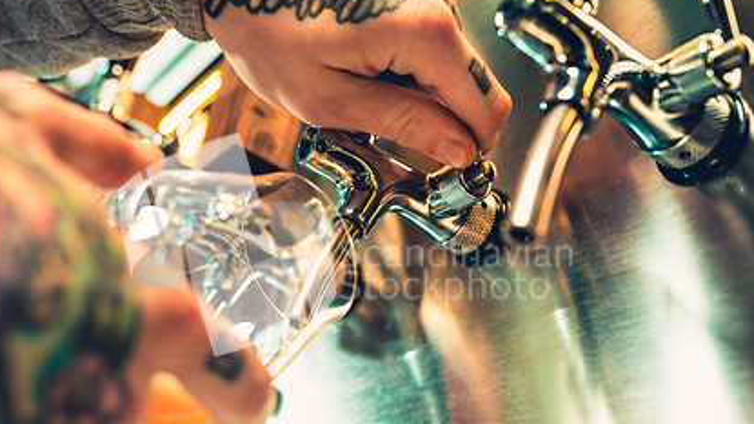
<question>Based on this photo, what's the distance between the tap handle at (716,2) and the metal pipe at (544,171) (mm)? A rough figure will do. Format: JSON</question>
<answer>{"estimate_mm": 96}</answer>
